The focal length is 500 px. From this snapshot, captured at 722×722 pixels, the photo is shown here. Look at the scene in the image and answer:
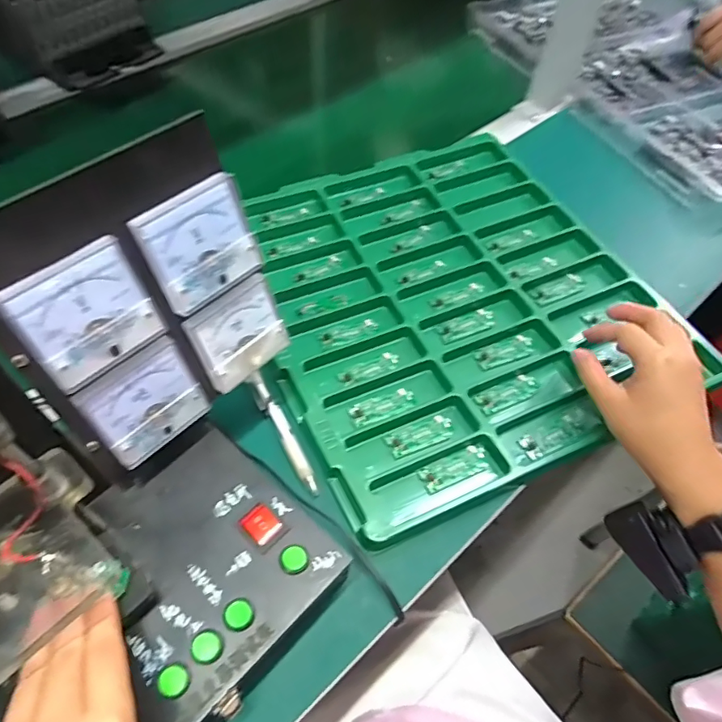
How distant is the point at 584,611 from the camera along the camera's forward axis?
24.28 inches

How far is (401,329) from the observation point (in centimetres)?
47.0

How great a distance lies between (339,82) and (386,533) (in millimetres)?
1092

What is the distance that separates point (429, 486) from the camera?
384 mm

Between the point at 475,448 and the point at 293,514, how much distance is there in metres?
0.168

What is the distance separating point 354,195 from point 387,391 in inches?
10.78

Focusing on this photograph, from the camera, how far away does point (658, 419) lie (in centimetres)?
35.5

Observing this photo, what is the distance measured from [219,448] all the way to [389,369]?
0.176m

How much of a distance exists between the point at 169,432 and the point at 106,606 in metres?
0.106

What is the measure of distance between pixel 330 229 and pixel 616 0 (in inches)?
30.28

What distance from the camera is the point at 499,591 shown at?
3.502 feet

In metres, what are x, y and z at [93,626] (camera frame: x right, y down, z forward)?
(-0.137, 0.136, 0.231)

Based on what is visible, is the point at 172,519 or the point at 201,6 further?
the point at 201,6

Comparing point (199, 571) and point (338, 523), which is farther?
point (338, 523)

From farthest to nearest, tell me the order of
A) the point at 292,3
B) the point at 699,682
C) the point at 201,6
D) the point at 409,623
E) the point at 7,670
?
the point at 201,6
the point at 292,3
the point at 409,623
the point at 699,682
the point at 7,670

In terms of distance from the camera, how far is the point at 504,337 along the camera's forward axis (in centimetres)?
49.3

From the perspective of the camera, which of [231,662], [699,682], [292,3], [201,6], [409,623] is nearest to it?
[231,662]

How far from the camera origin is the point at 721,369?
1.532ft

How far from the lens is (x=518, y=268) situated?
0.539 meters

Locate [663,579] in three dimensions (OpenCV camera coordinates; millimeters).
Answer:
(220, 162, 355)

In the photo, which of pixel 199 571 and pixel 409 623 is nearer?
pixel 199 571

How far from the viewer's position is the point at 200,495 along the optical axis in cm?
31.5

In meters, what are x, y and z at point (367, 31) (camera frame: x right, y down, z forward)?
(0.008, -0.659, 1.113)
